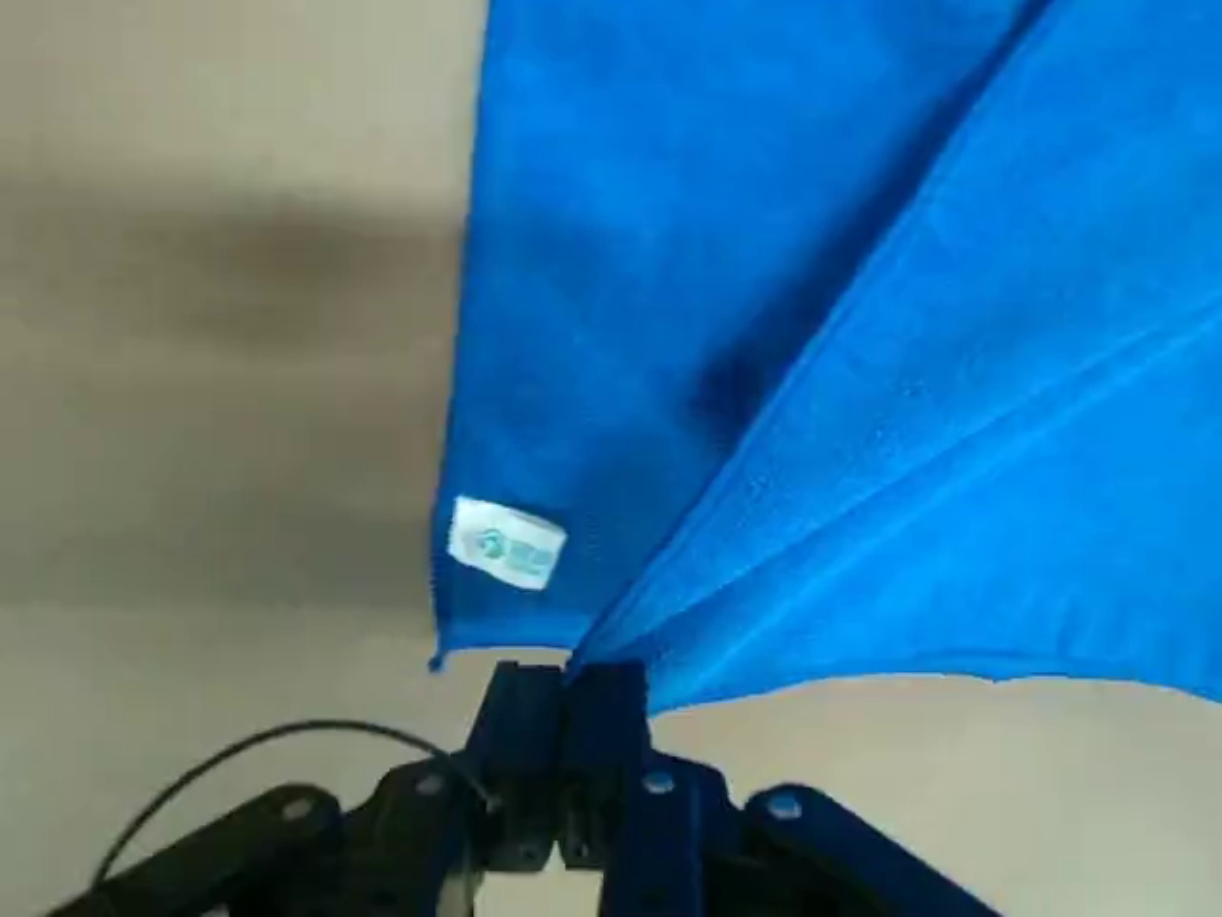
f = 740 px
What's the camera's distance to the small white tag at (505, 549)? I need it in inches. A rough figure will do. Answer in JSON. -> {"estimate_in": 9}
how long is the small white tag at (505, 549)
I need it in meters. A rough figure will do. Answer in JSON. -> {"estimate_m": 0.03}
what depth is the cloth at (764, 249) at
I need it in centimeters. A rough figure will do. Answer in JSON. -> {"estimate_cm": 20}
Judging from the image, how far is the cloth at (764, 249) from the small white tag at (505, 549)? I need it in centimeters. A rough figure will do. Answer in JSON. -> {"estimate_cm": 12}
